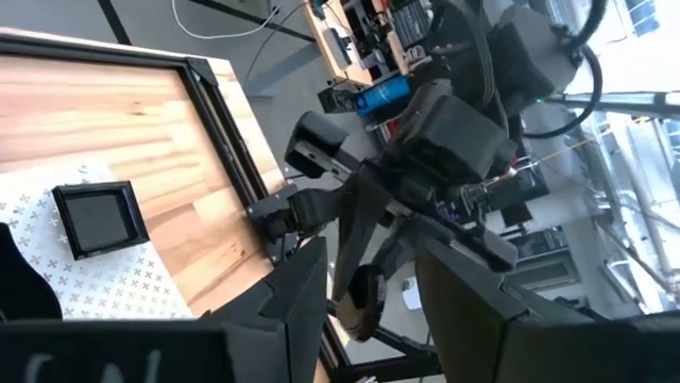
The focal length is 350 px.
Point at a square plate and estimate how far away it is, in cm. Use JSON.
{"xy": [99, 216], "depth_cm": 30.0}
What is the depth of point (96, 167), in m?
0.33
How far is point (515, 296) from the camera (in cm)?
6.8
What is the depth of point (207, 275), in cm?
56.5
